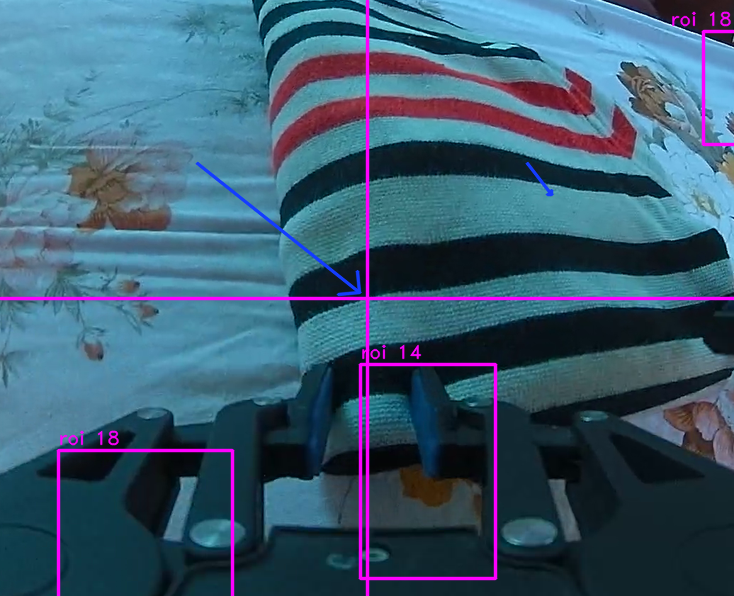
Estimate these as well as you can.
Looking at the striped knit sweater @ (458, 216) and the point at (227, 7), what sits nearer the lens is the striped knit sweater @ (458, 216).
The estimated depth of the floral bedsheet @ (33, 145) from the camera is 22 cm.
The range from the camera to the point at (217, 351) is 19 cm.
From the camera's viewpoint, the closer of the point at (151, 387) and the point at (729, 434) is the point at (151, 387).
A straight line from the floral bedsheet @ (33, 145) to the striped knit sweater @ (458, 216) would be 21 cm long.
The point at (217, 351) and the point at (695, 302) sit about 21 cm from each other.
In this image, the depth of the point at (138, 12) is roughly 31 cm.
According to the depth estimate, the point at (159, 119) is 26 cm from the camera.
